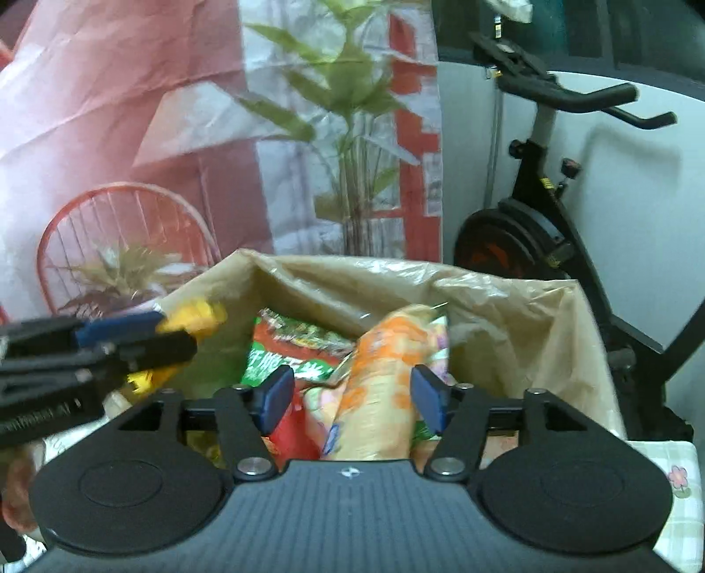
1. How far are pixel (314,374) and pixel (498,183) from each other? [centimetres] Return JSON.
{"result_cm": 115.6}
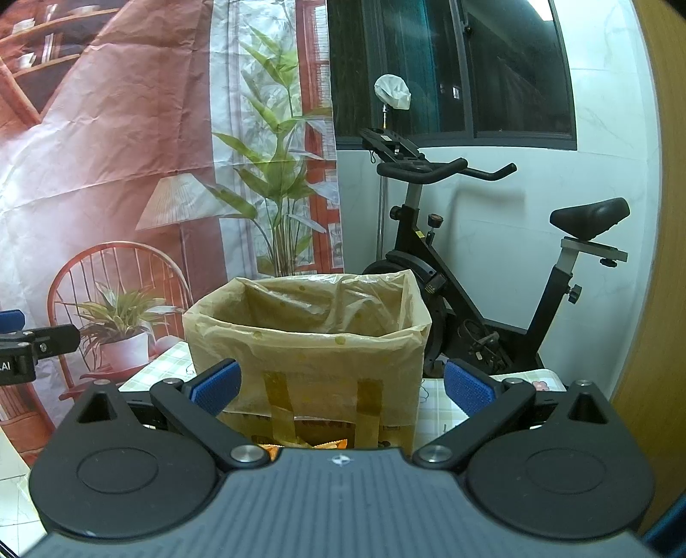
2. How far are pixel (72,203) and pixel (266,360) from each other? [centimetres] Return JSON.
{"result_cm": 62.5}
